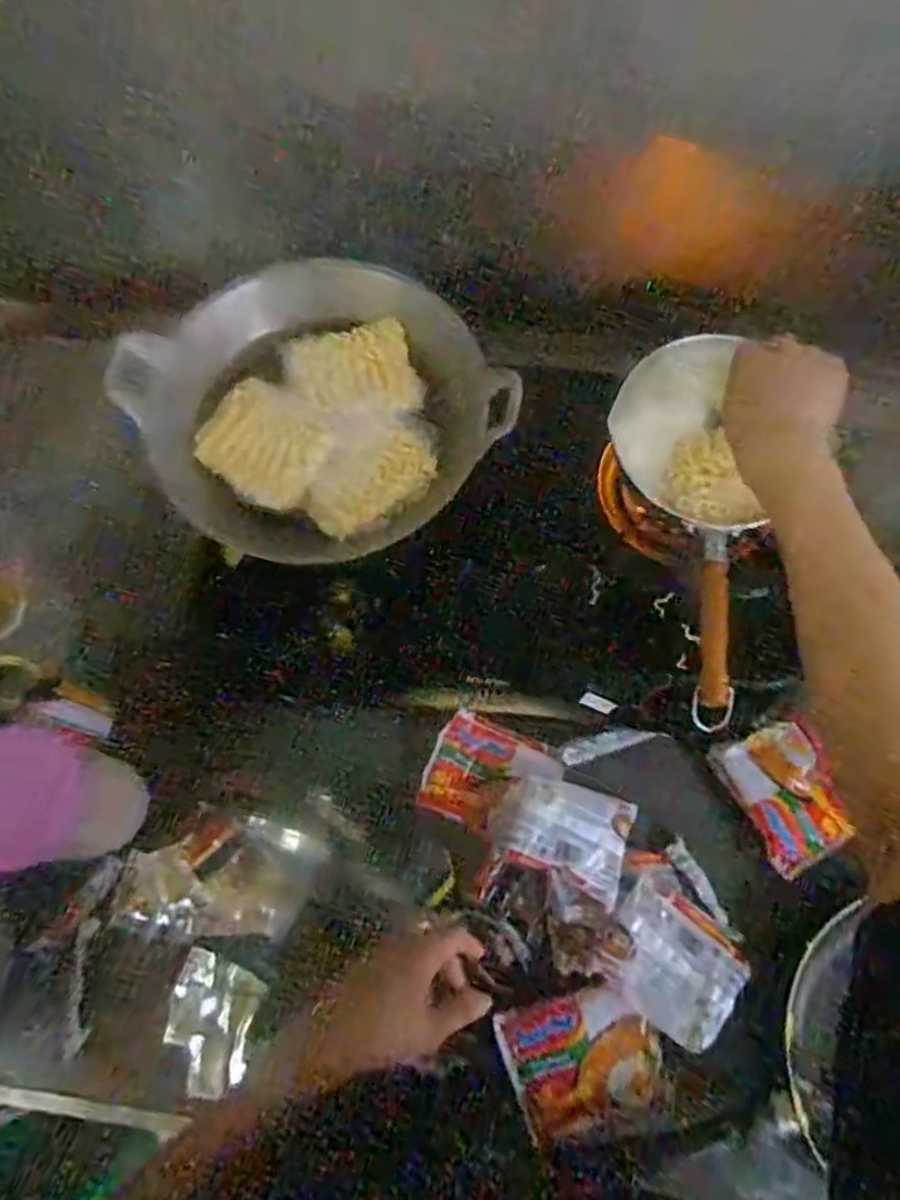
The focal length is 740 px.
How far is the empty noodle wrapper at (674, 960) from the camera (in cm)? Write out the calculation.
Edge pixels: (621, 902), (727, 1022)
Real span ≈ 14.0 cm
Span in the image = √((727 − 621)² + (1022 − 902)²) = 160 px
Depth = focal length × real span / span in the image = 740 × 14.0 / 160 = 64.8 cm
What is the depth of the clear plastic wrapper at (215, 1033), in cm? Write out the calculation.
Edge pixels: (227, 960), (189, 1100)
Real span ≈ 13.1 cm
Span in the image = √((227 − 189)² + (1100 − 960)²) = 145 px
Depth = focal length × real span / span in the image = 740 × 13.1 / 145 = 66.9 cm
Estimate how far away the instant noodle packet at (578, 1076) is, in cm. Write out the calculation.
Edge pixels: (511, 1085), (660, 1042)
Real span ≈ 13.2 cm
Span in the image = √((660 − 511)² + (1085 − 1042)²) = 155 px
Depth = focal length × real span / span in the image = 740 × 13.2 / 155 = 63.0 cm
